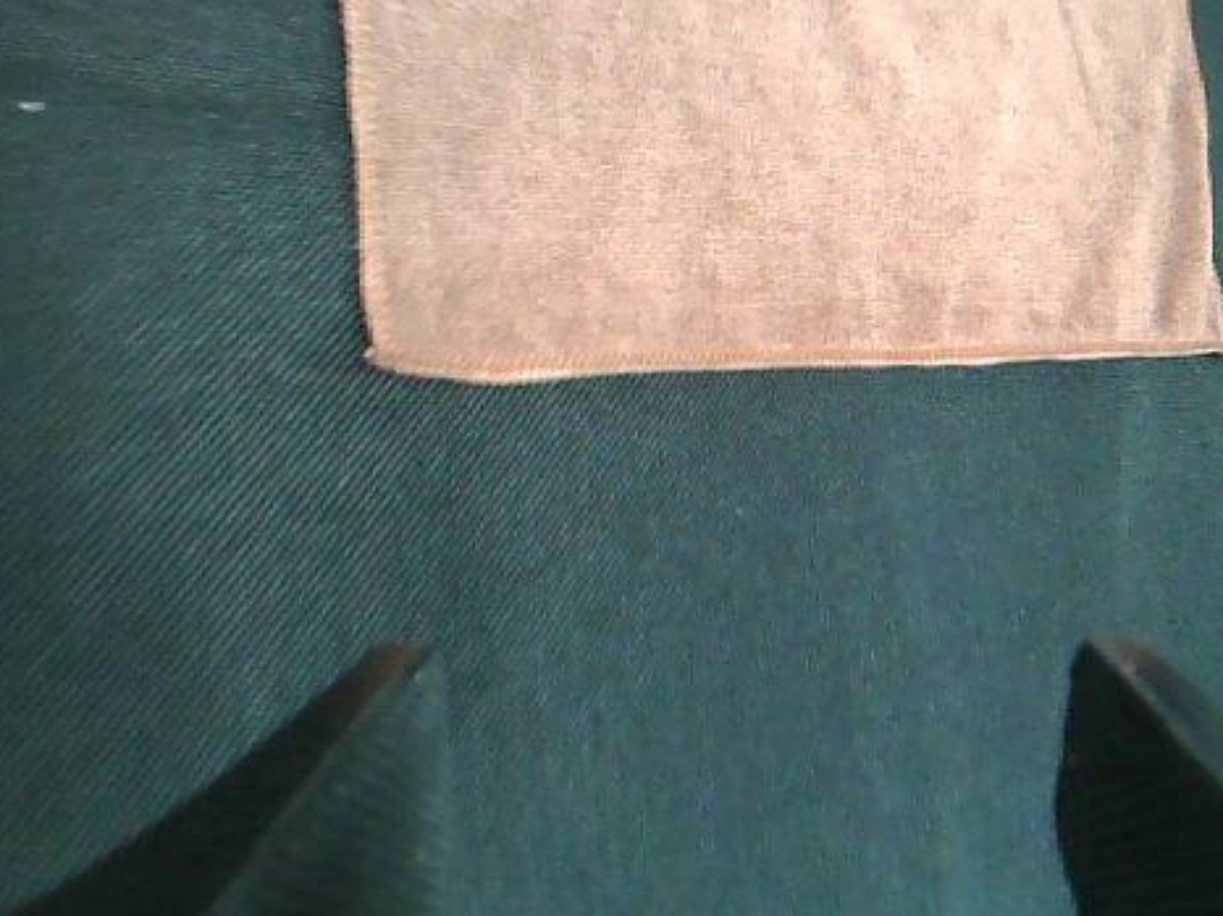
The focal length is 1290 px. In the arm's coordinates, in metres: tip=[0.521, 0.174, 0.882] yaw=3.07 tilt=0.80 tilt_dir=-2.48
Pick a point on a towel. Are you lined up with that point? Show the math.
Towel: pixel (772, 87)
Spot straight below the gripper: (227, 651)
Offset right in the picture ≈ 0.136 m
Offset up in the picture ≈ 0.147 m
Picture right, in the arm's axes = (cos(yaw), sin(yaw)) = (cos(3.07), sin(3.07)) = (-0.997, 0.072)
Picture up, in the arm's axes = (-sin(yaw), cos(yaw)) = (-0.072, -0.997)
Move = offset right · picture right + offset up · picture up = 0.136 · (-0.997, 0.072) + 0.147 · (-0.072, -0.997) = (-0.146, -0.137) m
Target = tip + move = (0.521, 0.174) + (-0.146, -0.137) = (0.375, 0.037) m
Length of the move = √((-0.146)² + (-0.137)²) = 0.200 m
Lined up (within 0.02 m)? 0.200 ≥ 0.02, so no
